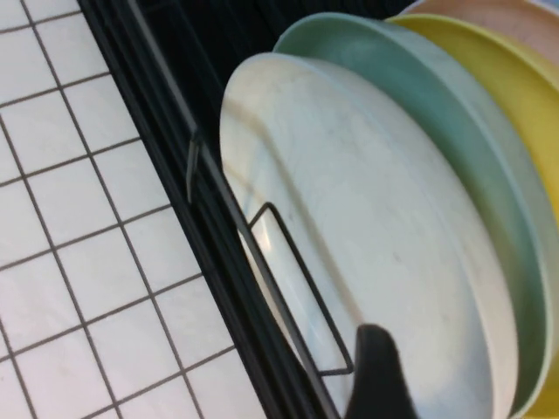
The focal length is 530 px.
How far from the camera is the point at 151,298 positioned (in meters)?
0.367

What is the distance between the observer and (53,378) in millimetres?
352

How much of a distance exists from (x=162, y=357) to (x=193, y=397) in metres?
0.033

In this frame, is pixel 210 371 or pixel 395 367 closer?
pixel 395 367

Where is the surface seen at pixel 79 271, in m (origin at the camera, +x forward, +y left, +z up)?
(0.370, 0.134, -0.039)

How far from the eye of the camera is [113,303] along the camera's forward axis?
366mm

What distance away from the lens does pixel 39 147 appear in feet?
1.260

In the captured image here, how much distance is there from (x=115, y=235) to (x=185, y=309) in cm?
7.4

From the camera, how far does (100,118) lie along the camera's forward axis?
1.297ft

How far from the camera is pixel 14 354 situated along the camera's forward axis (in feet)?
1.156

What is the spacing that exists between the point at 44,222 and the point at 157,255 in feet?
0.271

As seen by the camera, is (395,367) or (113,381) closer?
(395,367)

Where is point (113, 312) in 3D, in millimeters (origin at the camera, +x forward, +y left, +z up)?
(364, 109, -67)

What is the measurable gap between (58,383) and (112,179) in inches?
5.67

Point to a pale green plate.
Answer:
[455, 166]

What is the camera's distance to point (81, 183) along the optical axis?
0.382m

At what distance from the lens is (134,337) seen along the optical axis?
35.8cm
